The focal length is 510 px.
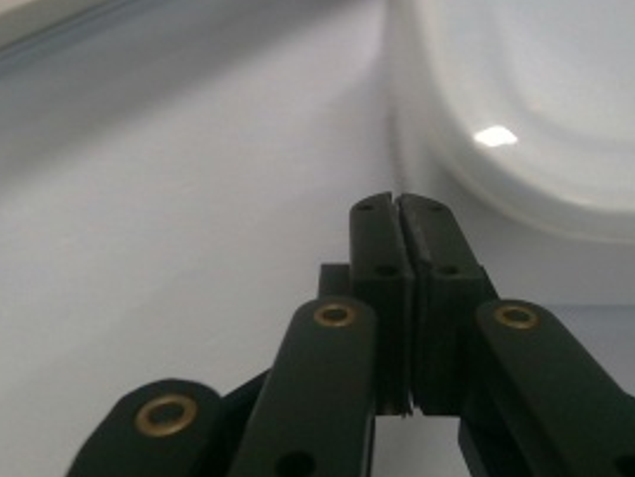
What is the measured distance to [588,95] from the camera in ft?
0.554

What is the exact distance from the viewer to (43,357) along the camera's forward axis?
0.126m

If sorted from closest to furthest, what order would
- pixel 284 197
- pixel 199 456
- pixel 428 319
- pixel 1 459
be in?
pixel 199 456
pixel 428 319
pixel 1 459
pixel 284 197

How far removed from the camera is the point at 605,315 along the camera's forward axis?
5.32 inches

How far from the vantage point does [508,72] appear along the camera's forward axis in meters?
0.170

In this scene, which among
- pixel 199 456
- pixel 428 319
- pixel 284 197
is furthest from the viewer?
pixel 284 197

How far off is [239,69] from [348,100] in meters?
0.036

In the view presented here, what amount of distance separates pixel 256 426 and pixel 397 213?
6.7 cm

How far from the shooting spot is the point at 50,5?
0.519ft

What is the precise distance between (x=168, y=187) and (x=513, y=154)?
0.101 meters

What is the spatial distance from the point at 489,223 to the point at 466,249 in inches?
2.36

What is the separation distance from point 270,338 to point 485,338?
2.76 inches

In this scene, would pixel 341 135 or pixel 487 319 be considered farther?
pixel 341 135

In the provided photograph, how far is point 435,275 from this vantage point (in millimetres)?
81

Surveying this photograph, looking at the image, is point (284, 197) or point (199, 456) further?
point (284, 197)

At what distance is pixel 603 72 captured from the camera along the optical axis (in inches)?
6.84

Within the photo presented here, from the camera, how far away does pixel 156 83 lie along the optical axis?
16.2 centimetres

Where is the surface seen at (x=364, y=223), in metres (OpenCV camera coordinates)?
(0.010, -0.003, 0.103)

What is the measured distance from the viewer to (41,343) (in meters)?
0.128

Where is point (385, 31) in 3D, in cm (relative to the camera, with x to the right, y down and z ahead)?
(2.4, -7.1, 17.6)

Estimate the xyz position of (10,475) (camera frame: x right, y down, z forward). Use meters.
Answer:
(-0.066, 0.052, 0.115)

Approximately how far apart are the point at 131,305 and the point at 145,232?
0.020 meters
